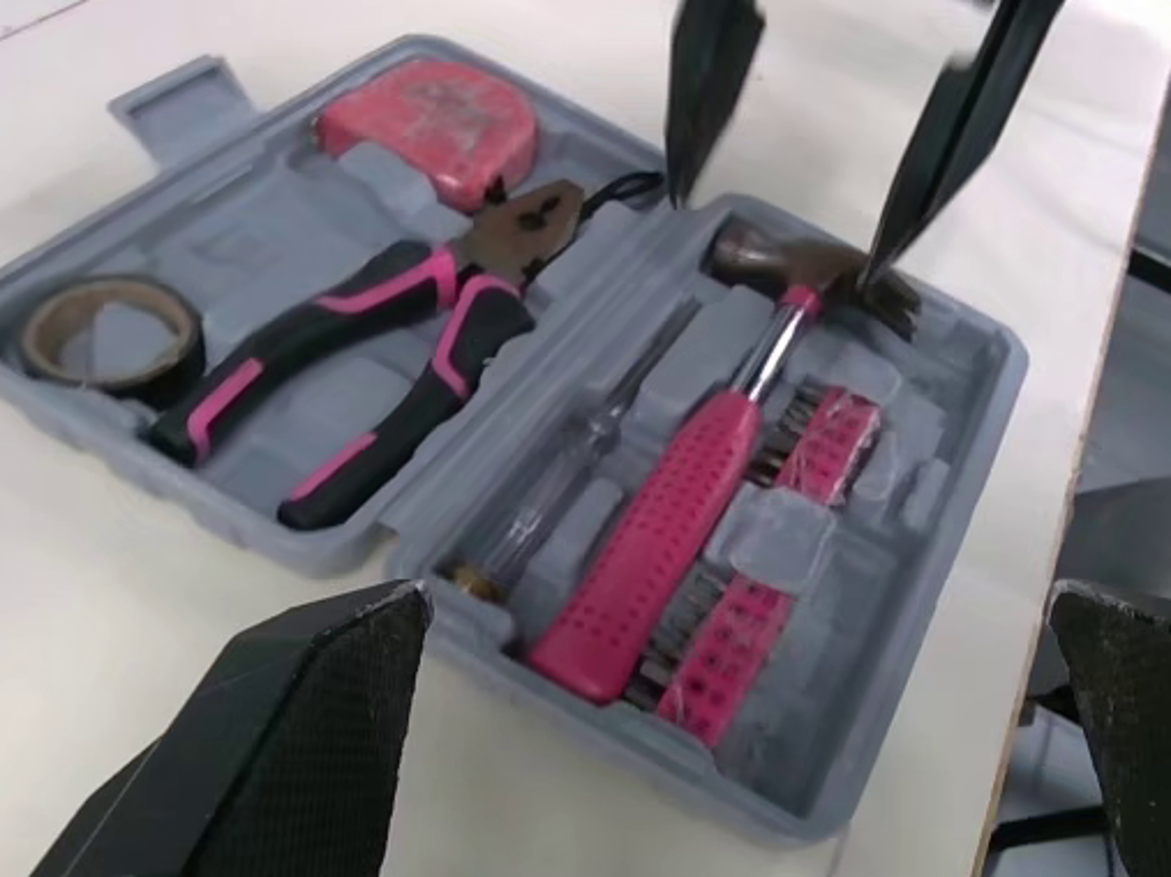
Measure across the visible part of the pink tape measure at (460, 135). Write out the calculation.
True size: about 6.3 cm
Edge pixels: (356, 90), (531, 167)
Apparent size = sqrt((531 - 356)^2 + (167 - 90)^2) = 191 px
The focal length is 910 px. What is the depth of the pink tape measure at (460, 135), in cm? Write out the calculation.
Distance from the camera = focal length * true size / apparent size = 910 * 6.3 / 191 = 30.0 cm
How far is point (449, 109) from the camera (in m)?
0.304
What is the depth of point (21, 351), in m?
0.225
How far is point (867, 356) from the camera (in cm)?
28.7
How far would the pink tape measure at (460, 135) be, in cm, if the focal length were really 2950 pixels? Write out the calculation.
Distance from the camera = focal length * true size / apparent size = 2950 * 6.3 / 191 = 97.3 cm
